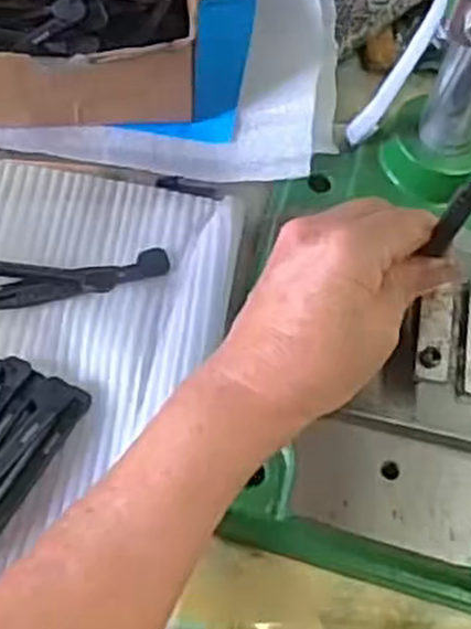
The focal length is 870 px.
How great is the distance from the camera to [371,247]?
334mm

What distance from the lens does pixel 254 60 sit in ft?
1.733

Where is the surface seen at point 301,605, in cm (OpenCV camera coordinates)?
(2.9, 12.6, 41.0)

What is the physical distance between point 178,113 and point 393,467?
0.234 meters

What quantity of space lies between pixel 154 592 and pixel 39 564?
0.040 metres

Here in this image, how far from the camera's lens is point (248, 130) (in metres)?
0.504

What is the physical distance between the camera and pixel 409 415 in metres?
0.404

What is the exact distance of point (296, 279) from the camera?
33.9 centimetres

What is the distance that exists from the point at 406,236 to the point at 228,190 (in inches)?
7.07

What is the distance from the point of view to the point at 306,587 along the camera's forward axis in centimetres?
41.3

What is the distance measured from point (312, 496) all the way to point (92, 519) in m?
0.123

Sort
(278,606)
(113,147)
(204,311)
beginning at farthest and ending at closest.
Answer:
(113,147) → (204,311) → (278,606)

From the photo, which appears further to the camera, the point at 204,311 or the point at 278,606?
the point at 204,311

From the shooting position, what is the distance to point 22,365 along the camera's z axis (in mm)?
443

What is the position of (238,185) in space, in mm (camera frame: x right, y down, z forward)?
(2, -76, 503)

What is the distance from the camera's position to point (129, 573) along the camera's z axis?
11.87 inches

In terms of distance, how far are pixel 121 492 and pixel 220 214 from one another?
8.37 inches

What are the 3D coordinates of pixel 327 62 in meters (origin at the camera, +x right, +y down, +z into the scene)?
(0.055, -0.152, 0.509)

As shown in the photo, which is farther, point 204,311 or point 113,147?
point 113,147

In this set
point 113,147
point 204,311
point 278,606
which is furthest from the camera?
point 113,147

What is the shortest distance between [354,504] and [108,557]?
0.137 metres

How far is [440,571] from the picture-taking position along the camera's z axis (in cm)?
39.9
